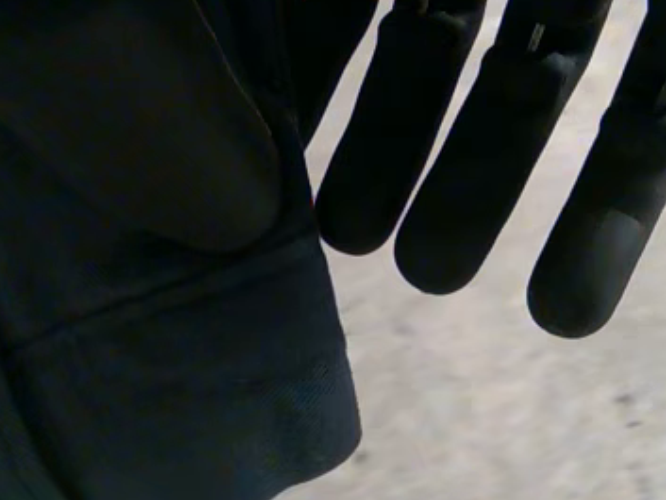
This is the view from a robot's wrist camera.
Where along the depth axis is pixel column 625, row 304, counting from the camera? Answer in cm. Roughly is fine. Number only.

70

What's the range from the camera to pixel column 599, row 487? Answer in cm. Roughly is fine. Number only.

64

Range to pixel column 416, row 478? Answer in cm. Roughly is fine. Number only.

59

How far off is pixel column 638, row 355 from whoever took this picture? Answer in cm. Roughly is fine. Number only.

69

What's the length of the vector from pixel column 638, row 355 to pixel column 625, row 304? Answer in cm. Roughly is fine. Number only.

5

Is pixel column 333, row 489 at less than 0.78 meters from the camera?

Yes.

